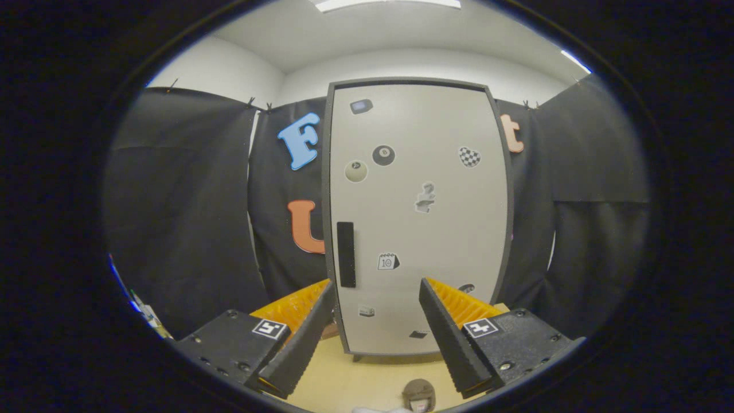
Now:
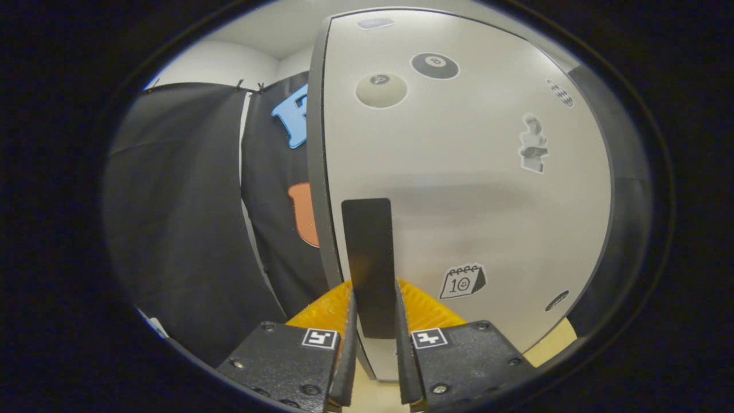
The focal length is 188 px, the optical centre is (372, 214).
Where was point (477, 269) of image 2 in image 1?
[392, 255]
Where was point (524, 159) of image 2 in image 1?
[417, 206]
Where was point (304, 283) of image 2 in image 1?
[294, 281]
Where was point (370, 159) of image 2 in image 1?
[346, 205]
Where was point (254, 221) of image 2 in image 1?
[255, 226]
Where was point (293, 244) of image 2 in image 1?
[288, 249]
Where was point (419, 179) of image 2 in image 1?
[365, 214]
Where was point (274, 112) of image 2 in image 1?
[280, 135]
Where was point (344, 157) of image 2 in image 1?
[335, 203]
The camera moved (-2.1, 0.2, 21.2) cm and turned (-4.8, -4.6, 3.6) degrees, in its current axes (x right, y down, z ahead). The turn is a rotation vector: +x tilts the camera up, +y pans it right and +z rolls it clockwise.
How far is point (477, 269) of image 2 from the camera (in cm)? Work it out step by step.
Match in image 1: (392, 255)
Lens distortion: too large to triangulate
Depth by eye ≈ 14.3 cm
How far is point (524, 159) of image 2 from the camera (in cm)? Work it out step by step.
Match in image 1: (417, 206)
Lens distortion: too large to triangulate
Depth by eye ≈ 11.7 cm
